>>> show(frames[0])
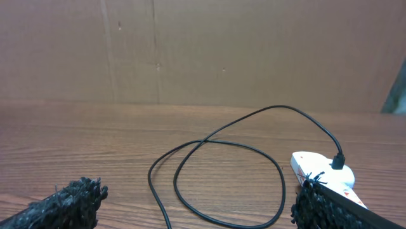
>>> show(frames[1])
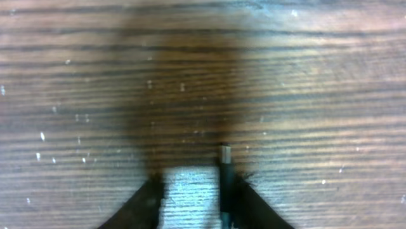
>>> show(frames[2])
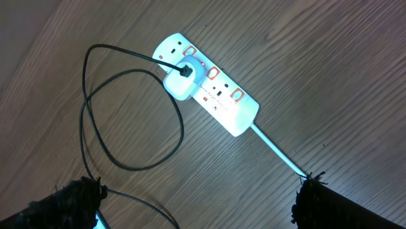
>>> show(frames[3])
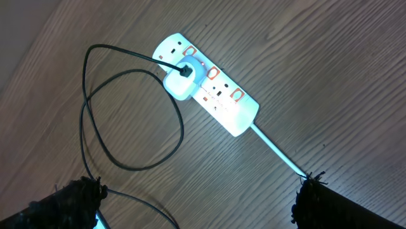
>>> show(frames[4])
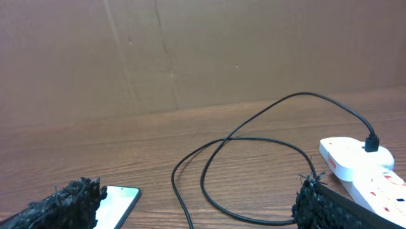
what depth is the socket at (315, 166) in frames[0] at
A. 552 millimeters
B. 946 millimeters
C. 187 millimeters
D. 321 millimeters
D
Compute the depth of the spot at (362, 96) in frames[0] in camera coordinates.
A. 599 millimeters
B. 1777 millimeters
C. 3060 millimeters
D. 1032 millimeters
A
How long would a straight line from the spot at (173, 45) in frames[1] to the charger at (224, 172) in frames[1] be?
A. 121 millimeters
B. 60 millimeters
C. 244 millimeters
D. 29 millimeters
B
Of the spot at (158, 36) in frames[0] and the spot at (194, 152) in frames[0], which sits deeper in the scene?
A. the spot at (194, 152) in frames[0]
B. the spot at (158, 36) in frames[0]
B
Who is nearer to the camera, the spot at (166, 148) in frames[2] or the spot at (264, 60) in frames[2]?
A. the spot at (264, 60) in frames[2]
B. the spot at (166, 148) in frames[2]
A
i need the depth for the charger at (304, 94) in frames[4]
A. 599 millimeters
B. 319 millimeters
A
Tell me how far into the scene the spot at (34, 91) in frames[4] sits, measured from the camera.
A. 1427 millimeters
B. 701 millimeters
B
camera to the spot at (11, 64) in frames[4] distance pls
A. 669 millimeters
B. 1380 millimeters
A
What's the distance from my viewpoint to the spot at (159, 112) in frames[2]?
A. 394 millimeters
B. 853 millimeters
A
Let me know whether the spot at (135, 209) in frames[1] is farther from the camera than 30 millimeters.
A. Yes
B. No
A
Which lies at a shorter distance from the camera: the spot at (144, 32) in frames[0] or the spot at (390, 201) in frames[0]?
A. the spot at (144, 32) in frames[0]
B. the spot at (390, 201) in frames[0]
B
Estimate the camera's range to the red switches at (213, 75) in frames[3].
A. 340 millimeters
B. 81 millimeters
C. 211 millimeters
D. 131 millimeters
A
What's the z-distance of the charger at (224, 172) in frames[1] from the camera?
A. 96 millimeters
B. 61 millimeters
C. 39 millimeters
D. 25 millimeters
A
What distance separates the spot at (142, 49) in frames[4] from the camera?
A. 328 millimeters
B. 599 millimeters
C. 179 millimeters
B
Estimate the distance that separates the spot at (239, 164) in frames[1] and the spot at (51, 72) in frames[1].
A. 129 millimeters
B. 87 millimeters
B
